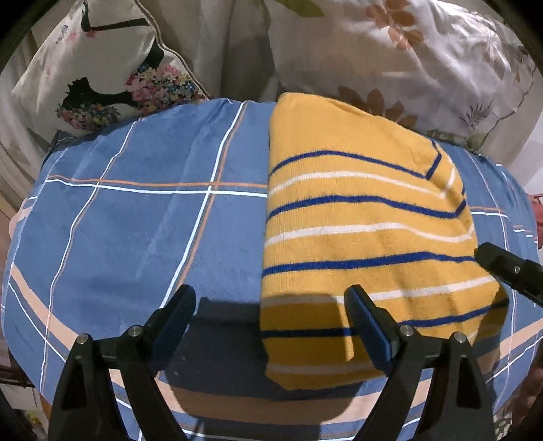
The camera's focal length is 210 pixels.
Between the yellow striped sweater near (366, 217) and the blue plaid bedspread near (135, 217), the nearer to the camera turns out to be the yellow striped sweater.
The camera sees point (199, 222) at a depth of 18.2cm.
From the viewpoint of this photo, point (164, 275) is 16.0cm away.
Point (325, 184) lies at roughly 13.7cm from the camera.
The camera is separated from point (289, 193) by 14.5cm.
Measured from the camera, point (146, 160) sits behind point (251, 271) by 6.2cm.
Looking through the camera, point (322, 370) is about 9.5cm away.
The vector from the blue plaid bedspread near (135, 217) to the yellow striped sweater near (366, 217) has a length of 21.3cm.
